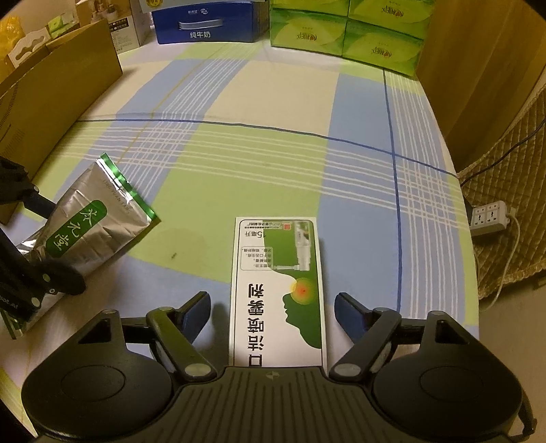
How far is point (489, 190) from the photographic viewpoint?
1.737ft

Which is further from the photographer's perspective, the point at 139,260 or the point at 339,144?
the point at 339,144

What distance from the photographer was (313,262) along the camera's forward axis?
0.514ft

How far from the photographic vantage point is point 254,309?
14.3cm

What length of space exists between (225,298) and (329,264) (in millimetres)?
80

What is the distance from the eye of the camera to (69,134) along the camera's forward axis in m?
0.27

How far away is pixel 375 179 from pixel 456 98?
1.973 feet

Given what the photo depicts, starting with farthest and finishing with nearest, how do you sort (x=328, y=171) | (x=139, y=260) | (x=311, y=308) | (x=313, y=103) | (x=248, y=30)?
(x=248, y=30)
(x=313, y=103)
(x=328, y=171)
(x=139, y=260)
(x=311, y=308)

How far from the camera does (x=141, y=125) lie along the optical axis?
264mm

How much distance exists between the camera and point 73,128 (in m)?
0.27

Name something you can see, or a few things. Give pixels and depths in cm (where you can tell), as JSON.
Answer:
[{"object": "cardboard box", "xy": [51, 97]}, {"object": "power strip", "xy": [488, 218], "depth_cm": 46.0}, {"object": "blue milk carton box", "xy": [204, 24], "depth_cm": 34.5}]

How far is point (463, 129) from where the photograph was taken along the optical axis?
0.57m

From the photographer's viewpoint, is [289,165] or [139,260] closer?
[139,260]

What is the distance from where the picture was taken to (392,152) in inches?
9.73

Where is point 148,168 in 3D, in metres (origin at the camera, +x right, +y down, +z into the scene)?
(-0.125, -0.069, 0.231)

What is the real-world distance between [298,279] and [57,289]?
0.18m

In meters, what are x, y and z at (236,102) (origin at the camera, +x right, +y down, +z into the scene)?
(-0.043, -0.165, 0.280)

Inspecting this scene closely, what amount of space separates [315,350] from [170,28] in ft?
1.91
